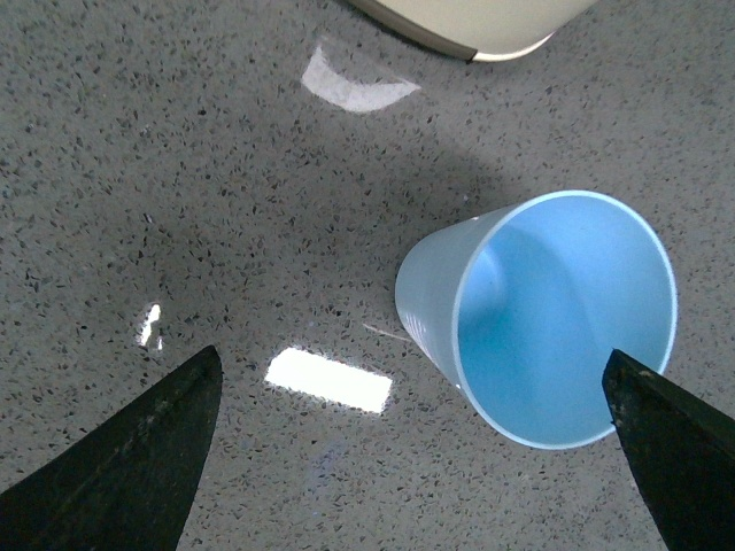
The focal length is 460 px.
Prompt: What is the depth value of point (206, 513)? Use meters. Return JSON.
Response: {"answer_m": 0.187}

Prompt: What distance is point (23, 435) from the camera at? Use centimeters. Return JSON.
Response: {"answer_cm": 16.6}

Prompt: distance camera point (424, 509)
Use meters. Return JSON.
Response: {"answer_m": 0.214}

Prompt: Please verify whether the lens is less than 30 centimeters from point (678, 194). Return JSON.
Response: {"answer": true}

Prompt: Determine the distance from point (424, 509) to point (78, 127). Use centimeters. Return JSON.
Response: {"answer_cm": 21.5}

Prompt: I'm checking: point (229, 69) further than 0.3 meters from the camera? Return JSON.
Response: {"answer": false}

